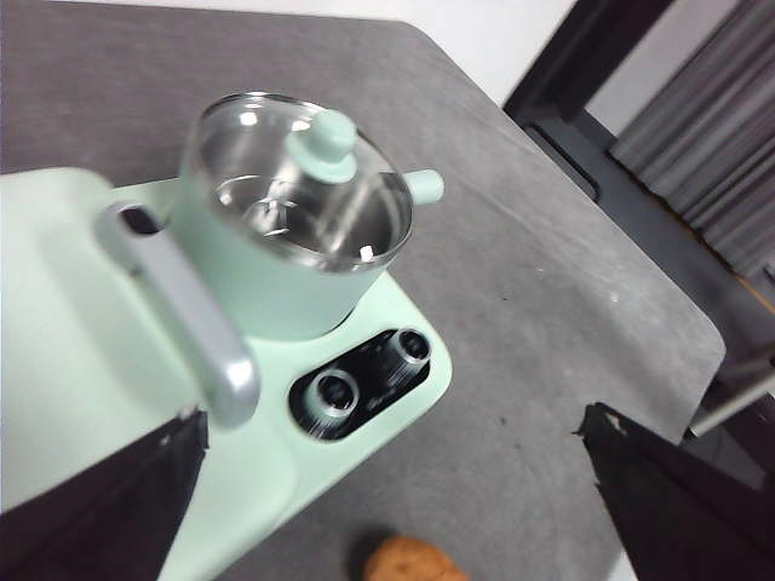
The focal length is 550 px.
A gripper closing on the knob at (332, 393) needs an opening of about four centimetres.
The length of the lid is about fifteen centimetres.
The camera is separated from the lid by thirty-six centimetres.
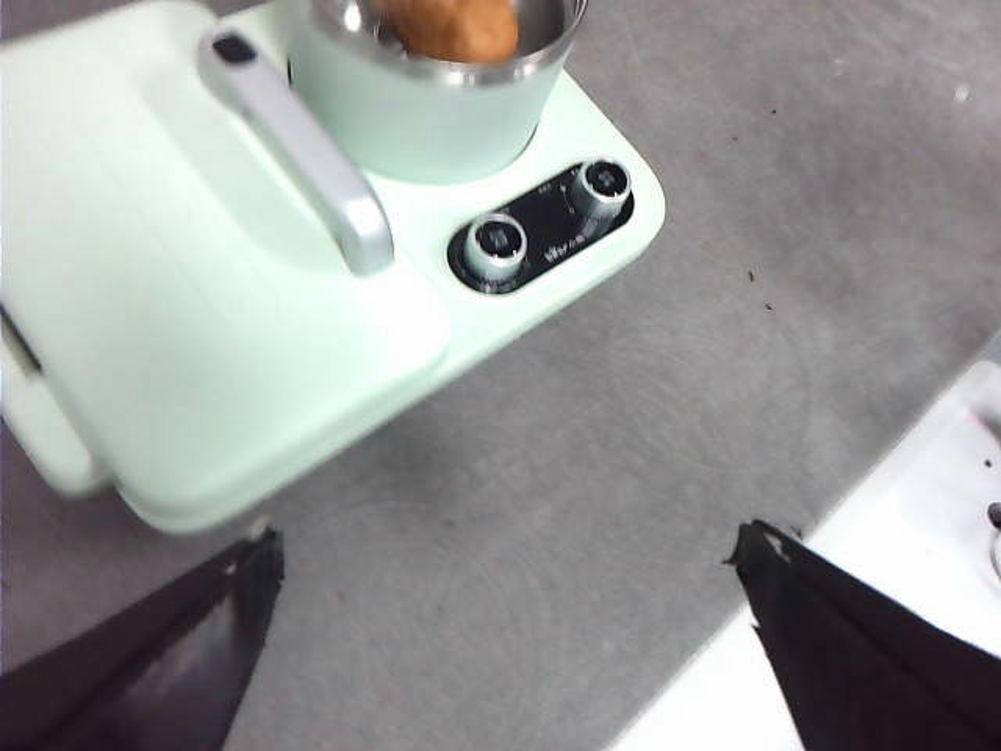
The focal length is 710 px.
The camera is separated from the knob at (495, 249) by thirty-nine centimetres.
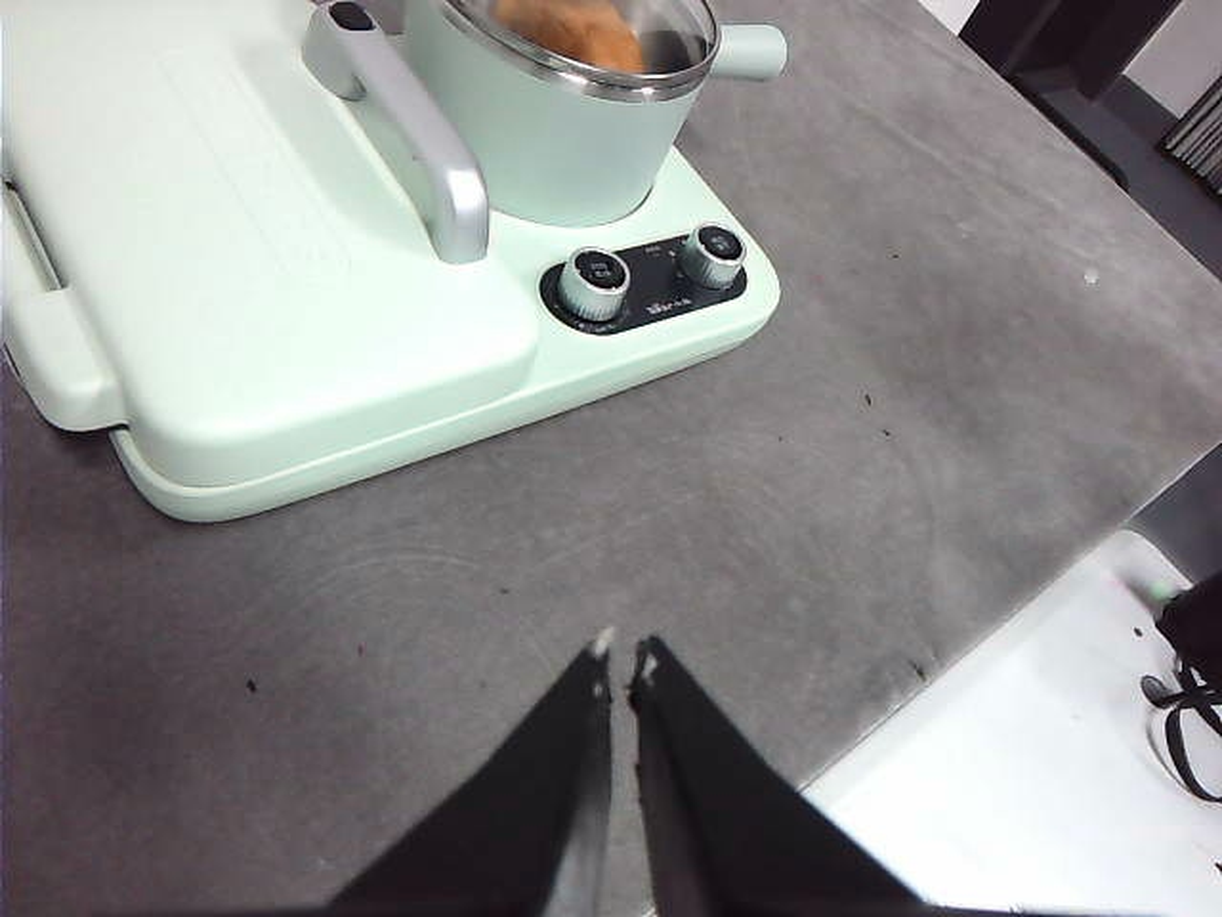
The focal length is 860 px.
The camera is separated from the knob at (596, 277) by forty-two centimetres.
